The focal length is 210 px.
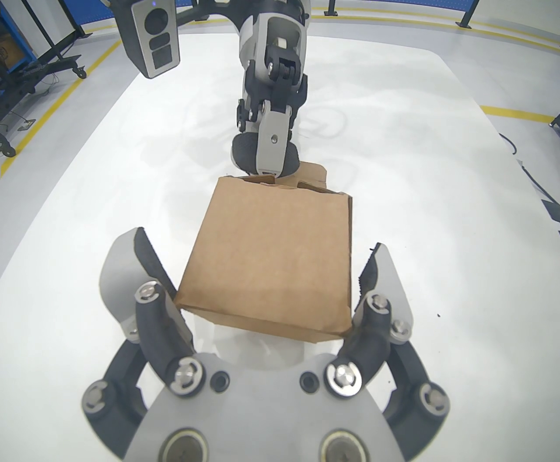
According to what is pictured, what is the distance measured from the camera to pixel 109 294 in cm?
7.7

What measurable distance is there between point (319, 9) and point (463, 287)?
10.220 ft

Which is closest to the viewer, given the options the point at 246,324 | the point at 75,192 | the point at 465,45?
the point at 246,324

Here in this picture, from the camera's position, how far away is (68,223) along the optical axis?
0.209m

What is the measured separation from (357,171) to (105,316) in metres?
0.287

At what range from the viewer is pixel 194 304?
9.2cm

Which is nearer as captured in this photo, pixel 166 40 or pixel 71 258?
pixel 166 40

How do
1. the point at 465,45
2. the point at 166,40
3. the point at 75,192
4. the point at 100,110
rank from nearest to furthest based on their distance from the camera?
1. the point at 166,40
2. the point at 75,192
3. the point at 100,110
4. the point at 465,45

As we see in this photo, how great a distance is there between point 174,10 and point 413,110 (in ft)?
1.105

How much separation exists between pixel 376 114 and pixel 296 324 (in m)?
0.334

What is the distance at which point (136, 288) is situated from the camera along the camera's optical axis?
8.1cm

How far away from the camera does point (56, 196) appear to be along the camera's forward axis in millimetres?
227

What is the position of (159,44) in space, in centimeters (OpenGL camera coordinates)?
(-7.9, 13.9, -14.3)

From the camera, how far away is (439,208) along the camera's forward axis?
0.217 meters

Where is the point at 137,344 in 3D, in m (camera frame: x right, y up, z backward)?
(-0.049, -0.041, -0.076)

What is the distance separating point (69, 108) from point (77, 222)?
2.062m

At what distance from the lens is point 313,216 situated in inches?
4.59

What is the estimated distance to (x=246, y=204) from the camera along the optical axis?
121 millimetres

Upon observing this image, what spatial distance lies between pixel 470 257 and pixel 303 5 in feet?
0.905

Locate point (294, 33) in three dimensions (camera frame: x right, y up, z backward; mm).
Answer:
(21, 158, -156)

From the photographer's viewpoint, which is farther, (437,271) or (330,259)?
(437,271)

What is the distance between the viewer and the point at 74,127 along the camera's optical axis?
1343 mm

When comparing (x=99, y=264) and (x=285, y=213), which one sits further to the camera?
(x=99, y=264)
